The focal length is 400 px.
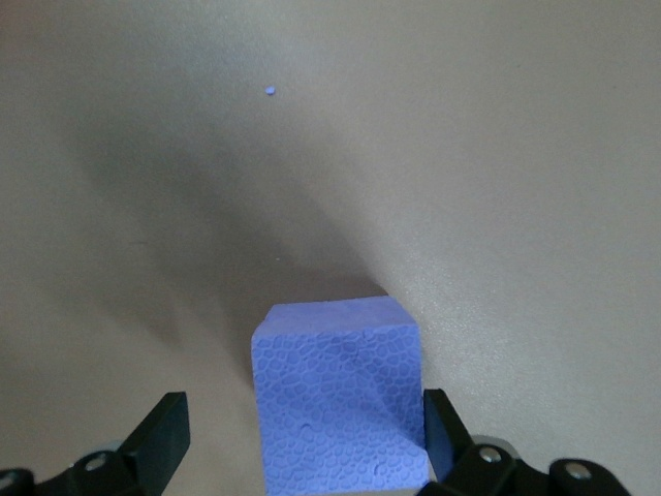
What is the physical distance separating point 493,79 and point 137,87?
0.17m

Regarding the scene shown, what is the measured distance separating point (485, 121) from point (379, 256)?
8.4 cm

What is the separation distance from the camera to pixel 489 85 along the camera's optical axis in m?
0.19

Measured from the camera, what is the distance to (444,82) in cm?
19.3

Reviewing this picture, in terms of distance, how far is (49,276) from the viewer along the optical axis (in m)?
0.20

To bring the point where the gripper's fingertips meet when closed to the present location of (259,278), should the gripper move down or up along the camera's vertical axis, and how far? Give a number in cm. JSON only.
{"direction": "up", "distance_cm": 4.6}

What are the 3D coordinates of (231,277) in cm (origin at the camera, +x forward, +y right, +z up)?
(19.7, -5.0, -1.4)

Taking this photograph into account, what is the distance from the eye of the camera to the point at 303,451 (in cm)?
14.2

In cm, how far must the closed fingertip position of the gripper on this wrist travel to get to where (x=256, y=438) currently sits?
6.0

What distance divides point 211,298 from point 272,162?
0.07 meters

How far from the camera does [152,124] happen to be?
0.635 feet

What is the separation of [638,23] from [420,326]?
180 mm

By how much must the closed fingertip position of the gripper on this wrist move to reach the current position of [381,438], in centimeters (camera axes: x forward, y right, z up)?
(-2.3, 2.8, -0.7)

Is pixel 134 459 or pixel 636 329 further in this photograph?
pixel 636 329

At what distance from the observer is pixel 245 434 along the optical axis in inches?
7.95

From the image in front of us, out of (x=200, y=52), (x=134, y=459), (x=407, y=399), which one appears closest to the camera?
(x=134, y=459)

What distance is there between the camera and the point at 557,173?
196 mm

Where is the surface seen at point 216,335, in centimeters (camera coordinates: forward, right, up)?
(19.9, -5.8, -4.3)

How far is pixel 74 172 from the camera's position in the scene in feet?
0.64

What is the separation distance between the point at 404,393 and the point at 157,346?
0.418 feet

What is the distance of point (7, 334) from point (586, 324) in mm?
291

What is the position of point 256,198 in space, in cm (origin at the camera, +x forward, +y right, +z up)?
(19.6, -3.7, 2.5)

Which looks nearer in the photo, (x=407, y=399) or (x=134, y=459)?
(x=134, y=459)

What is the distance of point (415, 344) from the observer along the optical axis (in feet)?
0.46

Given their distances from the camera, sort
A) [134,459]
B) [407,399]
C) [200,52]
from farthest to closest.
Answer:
[200,52]
[407,399]
[134,459]

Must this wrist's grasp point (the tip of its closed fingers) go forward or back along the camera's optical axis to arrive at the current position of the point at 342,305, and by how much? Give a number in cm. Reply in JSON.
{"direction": "forward", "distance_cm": 2.0}
